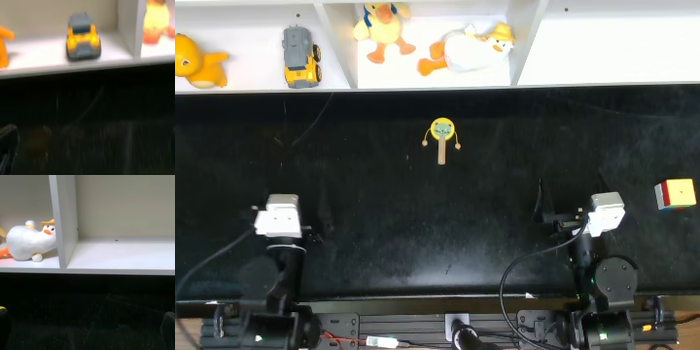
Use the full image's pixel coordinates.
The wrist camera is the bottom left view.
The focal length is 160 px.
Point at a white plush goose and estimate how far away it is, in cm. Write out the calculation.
Pixel: (31, 242)
Opposite edges: (19, 225), (21, 260)
Apparent span = √((21 - 19)² + (260 - 225)²) = 35 px
Physical span ≈ 7.4 cm
Distance from the camera = focal length · physical span / apparent span = 160 · 7.4 / 35 = 33.8 cm
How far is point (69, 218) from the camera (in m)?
0.362
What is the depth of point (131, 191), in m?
0.414
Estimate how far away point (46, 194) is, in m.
0.406
